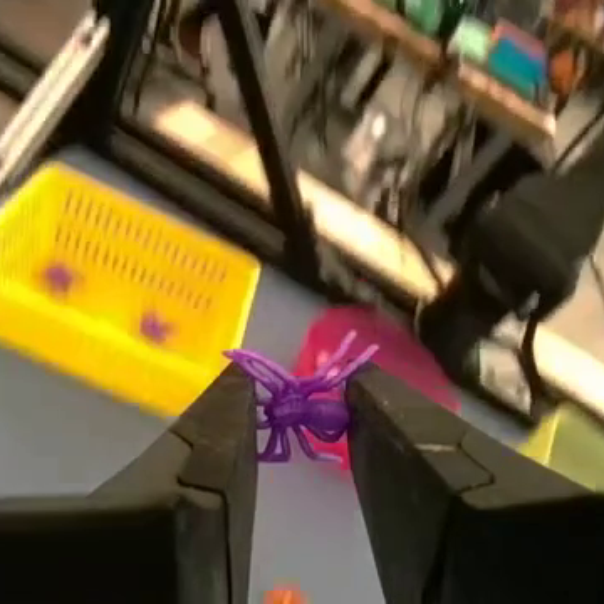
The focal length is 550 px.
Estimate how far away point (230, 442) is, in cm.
7.2
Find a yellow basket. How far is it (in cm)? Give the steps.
Location: (106, 291)
Edges: (64, 370), (139, 203)
Span in pixels = √((139 - 64)² + (370 - 203)²) = 183 px
True span ≈ 11.6 cm
Depth = focal length × true span / span in pixels = 550 × 11.6 / 183 = 34.9 cm
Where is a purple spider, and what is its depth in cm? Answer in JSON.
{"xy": [297, 410], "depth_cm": 9.9}
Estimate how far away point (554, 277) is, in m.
0.376
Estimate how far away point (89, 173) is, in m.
0.451
